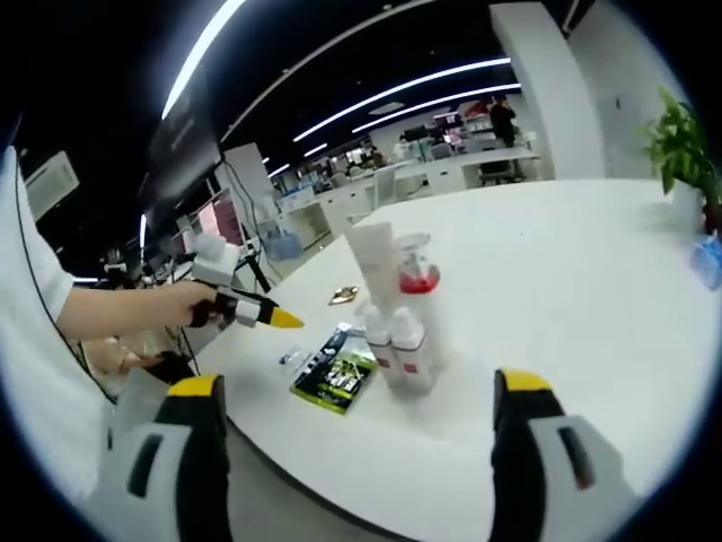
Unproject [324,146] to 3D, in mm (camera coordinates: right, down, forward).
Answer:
(-824, -2927, 5033)

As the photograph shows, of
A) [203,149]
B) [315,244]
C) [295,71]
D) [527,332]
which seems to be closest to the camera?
[527,332]

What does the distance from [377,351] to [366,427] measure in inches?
3.72

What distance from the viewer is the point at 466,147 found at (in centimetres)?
330.5

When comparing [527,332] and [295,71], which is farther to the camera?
[295,71]

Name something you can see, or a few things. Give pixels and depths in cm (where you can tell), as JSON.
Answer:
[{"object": "skincare bottles", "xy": [397, 339], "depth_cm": 21.5}, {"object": "white table", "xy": [587, 295]}, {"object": "green sachet", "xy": [335, 369], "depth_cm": 32.4}]

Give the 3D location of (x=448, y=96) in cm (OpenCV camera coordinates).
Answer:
(204.4, -396.5, 406.3)

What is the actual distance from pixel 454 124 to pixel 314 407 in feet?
16.898

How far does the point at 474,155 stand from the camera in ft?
8.394

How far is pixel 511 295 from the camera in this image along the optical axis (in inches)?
12.67

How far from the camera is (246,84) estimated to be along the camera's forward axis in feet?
7.166

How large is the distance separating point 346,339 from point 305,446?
19.3cm

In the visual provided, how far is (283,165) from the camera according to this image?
494.1cm

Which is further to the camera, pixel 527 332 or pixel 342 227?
pixel 342 227

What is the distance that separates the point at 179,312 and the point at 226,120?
4.181m

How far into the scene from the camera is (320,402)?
279 mm

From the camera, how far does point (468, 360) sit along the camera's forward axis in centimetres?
25.7

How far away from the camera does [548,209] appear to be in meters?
0.523
